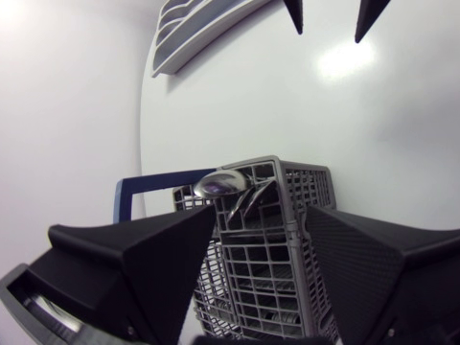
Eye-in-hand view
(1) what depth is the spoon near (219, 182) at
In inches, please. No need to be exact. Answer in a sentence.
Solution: The depth of the spoon near (219, 182) is 6 in.
